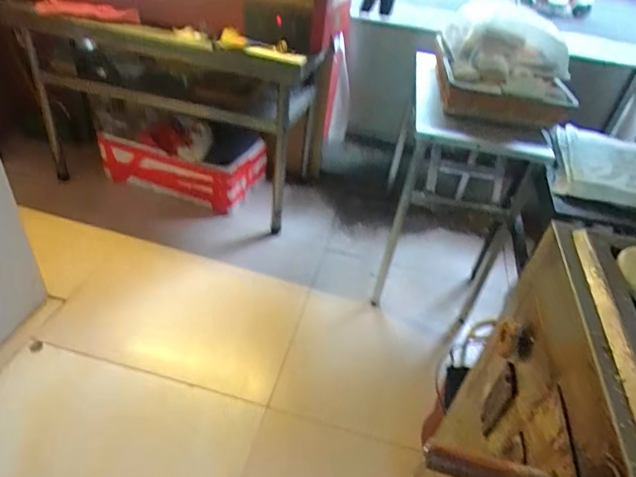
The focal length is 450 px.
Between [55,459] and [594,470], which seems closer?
[594,470]

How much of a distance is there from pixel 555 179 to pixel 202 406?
4.015 ft

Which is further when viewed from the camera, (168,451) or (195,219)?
(195,219)

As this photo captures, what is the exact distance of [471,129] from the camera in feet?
4.886

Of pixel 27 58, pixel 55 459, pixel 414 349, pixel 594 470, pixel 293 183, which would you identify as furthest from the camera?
pixel 293 183

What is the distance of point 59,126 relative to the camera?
2.098m

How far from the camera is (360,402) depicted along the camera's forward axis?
1389mm

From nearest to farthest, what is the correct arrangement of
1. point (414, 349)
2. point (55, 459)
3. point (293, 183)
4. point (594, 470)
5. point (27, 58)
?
1. point (594, 470)
2. point (55, 459)
3. point (414, 349)
4. point (27, 58)
5. point (293, 183)

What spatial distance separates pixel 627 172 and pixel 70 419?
1.726 metres

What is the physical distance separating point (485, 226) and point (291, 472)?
137.7cm

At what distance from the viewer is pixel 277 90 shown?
1618 mm

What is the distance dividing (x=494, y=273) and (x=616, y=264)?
46.53 inches

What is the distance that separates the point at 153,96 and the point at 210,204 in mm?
516

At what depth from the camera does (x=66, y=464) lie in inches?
49.05

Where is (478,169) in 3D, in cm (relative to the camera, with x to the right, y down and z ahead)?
(53.7, -23.2, 150.6)

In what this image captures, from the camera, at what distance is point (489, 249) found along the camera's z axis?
5.546ft

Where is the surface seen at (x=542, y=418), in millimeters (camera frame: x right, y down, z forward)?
(261, 209, 523)

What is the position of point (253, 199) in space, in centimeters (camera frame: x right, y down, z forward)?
(-29.3, -17.8, 204.7)

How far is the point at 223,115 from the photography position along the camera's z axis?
1.692 m

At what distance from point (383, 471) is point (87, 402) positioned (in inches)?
35.39

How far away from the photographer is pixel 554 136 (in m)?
1.484

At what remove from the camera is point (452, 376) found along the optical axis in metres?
1.256

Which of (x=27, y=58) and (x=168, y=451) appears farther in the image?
(x=27, y=58)
